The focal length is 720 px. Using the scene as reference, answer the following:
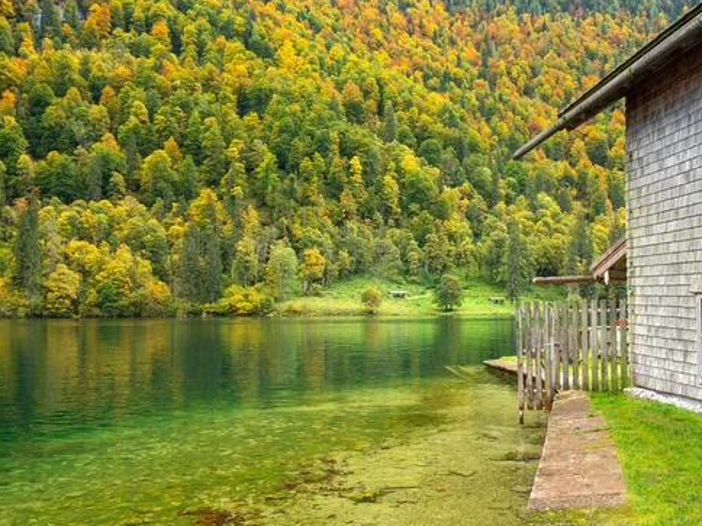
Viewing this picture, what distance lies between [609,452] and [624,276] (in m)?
9.47

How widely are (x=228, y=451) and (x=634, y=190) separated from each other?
1086cm

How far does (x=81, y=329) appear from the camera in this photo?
3172 inches

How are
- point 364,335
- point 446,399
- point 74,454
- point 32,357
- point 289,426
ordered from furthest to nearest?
point 364,335
point 32,357
point 446,399
point 289,426
point 74,454

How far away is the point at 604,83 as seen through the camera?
15.8 meters

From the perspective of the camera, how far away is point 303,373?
34372mm

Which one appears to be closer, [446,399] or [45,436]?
[45,436]

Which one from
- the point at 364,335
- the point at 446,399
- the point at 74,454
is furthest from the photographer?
the point at 364,335

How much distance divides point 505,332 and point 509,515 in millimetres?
59957

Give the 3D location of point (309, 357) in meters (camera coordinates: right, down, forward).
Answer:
(-2.45, 5.61, 43.26)

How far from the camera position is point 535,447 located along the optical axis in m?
15.0

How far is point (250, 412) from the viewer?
22302mm

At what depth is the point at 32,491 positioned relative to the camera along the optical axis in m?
12.9

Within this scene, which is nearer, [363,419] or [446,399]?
[363,419]

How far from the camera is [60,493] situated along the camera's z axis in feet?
41.7

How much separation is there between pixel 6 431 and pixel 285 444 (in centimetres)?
823

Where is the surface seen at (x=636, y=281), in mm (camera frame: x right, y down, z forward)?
(6448, 428, 16145)

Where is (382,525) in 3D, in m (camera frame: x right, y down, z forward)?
(0.44, 3.65, 10.06)

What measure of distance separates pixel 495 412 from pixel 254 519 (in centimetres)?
1115

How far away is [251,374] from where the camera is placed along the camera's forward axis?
33811 millimetres

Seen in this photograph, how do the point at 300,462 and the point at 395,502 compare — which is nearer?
the point at 395,502

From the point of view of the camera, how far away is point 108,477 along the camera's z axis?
1381 centimetres

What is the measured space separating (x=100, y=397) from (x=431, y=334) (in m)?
44.3
